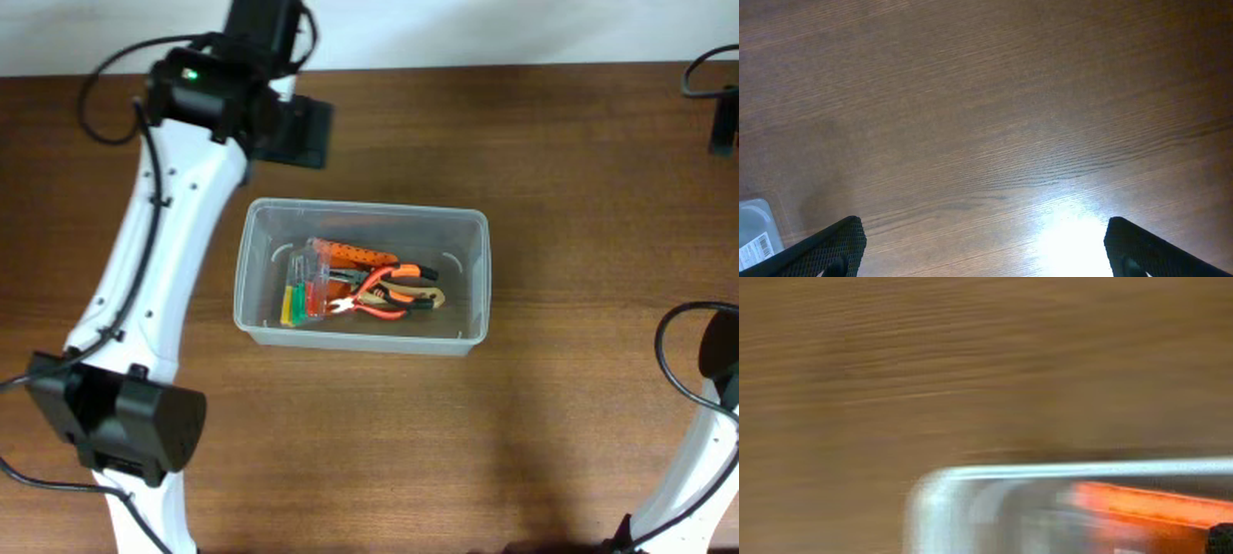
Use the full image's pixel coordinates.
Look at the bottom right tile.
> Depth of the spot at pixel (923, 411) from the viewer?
It's 13.6 in away.
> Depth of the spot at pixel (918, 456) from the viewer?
It's 13.7 in away.
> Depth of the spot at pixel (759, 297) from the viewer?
It's 13.8 in away.
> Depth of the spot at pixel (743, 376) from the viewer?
It's 13.9 in away.
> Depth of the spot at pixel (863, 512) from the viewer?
It's 13.8 in away.
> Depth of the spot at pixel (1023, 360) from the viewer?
It's 13.5 in away.
